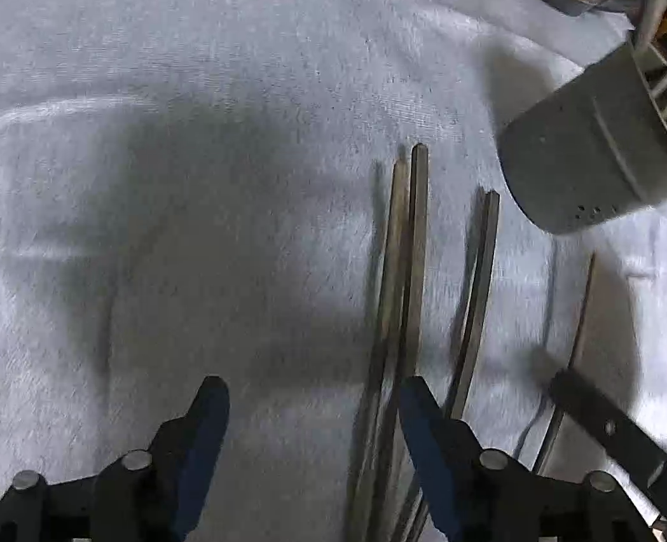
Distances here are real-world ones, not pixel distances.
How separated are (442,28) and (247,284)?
207 mm

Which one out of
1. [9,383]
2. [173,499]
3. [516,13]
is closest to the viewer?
[173,499]

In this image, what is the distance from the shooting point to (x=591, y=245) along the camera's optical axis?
0.22 meters

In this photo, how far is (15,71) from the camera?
133 mm

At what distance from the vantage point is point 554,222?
0.19 metres

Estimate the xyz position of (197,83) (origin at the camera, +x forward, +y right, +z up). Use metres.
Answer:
(0.161, -0.062, 0.089)

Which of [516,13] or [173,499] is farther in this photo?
[516,13]

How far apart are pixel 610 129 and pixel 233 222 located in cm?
16.7

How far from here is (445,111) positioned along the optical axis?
0.20 meters

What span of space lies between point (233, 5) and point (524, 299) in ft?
0.74

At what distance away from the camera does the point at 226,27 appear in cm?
17.0

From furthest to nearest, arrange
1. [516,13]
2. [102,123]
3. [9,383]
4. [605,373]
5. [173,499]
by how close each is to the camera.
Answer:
[516,13], [605,373], [102,123], [9,383], [173,499]

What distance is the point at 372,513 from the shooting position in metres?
0.15

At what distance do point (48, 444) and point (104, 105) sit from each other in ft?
0.50

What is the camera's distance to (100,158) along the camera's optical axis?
14.2 centimetres

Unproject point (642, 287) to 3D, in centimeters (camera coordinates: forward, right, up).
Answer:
(23.7, 24.5, -1.0)

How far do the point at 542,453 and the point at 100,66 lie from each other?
1.015ft

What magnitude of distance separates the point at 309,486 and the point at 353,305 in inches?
3.15

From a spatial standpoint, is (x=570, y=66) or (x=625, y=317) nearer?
(x=625, y=317)

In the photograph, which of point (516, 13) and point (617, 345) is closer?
point (617, 345)

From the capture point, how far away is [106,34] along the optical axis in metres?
0.15

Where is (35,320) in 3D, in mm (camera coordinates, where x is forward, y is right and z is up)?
(124, -120, -19)

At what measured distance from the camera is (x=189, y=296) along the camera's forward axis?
145 millimetres
